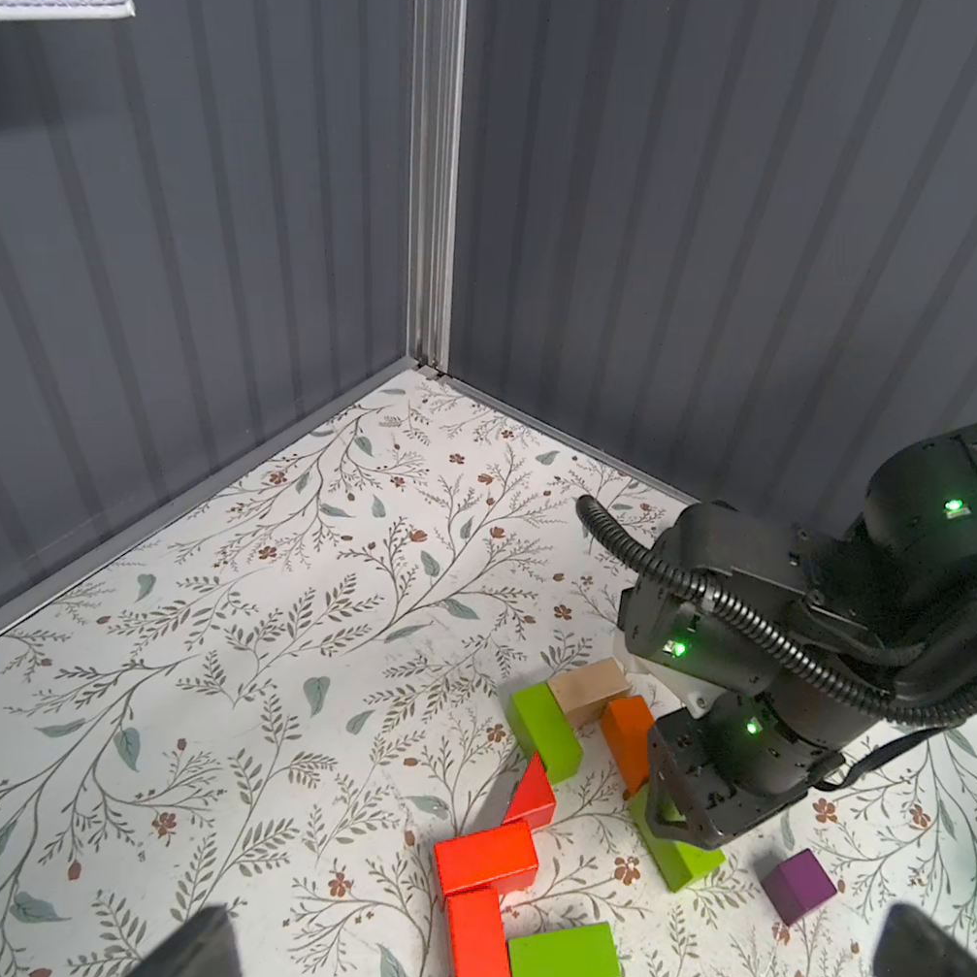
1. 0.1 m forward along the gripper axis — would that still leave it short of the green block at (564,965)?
yep
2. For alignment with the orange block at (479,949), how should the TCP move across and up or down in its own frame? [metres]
left: 0.041, down: 0.250
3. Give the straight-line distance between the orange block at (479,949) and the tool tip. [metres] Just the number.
0.305
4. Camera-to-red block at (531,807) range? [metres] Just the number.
0.419
